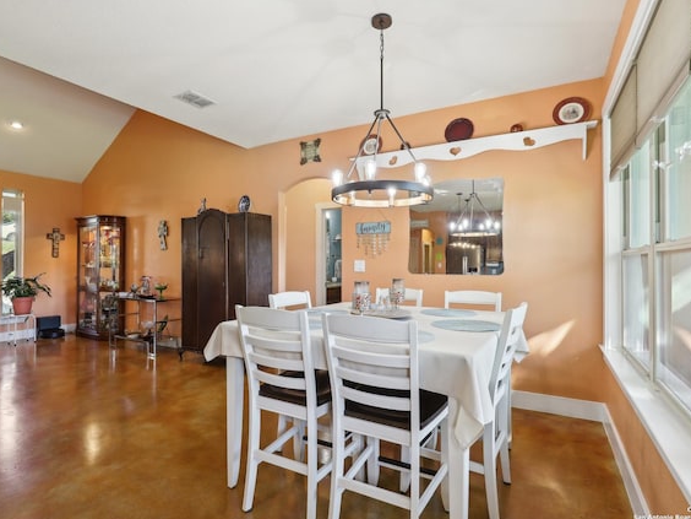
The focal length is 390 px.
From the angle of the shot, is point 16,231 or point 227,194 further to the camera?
point 16,231

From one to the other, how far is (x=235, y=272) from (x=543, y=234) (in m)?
3.08

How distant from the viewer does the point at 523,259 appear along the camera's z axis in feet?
10.4

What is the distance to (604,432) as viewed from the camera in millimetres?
2686

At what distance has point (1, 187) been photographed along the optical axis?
582 centimetres

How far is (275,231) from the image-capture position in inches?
180

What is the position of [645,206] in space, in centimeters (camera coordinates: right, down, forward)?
(171, -30, 223)

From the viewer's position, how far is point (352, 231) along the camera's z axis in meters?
3.97

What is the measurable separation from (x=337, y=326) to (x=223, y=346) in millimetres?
831

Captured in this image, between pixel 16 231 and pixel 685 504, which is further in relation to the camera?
pixel 16 231

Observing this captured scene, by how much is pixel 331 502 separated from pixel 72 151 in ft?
21.7

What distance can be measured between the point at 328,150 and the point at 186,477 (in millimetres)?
3147

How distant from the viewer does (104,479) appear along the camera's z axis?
214 centimetres

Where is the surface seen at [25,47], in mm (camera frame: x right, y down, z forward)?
(-2056, -1359, 2508)

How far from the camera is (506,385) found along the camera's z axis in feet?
7.17

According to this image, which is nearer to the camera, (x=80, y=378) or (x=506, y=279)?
(x=506, y=279)

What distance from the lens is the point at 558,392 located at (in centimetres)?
303

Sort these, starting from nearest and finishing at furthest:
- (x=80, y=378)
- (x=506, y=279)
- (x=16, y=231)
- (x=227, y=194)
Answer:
(x=506, y=279) < (x=80, y=378) < (x=227, y=194) < (x=16, y=231)

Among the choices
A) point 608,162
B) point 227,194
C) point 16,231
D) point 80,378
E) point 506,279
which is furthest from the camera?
point 16,231

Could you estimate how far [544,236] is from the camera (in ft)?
10.1

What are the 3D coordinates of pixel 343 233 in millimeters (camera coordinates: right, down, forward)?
(-20, -265, 4031)

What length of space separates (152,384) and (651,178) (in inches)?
163

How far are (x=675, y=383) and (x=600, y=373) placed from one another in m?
1.31
